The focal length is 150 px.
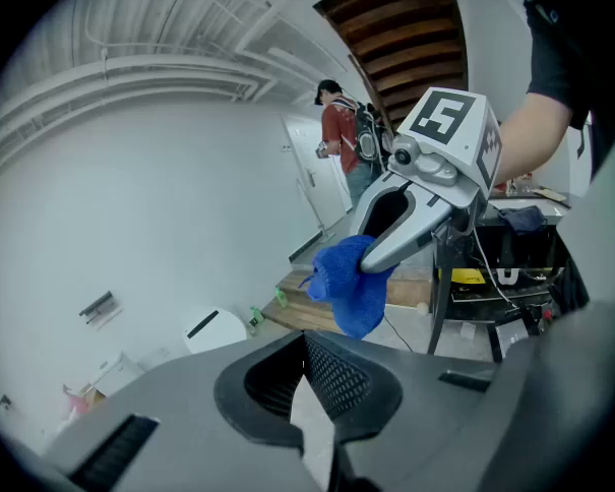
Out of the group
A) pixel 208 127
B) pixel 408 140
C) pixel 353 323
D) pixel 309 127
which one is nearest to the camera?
pixel 408 140

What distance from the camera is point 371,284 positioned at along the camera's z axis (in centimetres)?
15.5

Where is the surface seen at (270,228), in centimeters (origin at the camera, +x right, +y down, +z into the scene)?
(-44.2, -21.7, 182.6)

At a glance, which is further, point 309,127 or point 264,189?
point 309,127

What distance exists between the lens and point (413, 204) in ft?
0.421

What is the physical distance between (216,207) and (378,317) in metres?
1.581

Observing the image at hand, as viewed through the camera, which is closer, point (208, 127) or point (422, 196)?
point (422, 196)

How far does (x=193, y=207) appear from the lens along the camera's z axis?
1164 millimetres

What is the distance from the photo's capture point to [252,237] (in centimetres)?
162.2

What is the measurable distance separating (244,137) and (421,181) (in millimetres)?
2101

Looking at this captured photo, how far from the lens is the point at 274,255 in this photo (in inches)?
72.48

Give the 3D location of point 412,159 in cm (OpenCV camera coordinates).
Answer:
(10.0, -8.4, 12.1)

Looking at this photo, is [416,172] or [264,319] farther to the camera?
[264,319]

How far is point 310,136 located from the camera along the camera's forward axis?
2.585 m

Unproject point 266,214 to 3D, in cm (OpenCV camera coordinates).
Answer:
(-48.5, -37.4, 179.0)

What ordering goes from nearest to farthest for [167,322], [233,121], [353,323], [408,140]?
[408,140] < [353,323] < [167,322] < [233,121]

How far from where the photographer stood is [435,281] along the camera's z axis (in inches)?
34.91

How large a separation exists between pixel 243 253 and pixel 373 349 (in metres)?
1.617

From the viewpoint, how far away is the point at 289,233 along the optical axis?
2049mm

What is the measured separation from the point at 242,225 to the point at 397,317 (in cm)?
169.5

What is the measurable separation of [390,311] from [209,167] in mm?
2140

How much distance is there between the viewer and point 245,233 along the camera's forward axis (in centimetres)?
155.8

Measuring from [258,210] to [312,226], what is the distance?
990 mm
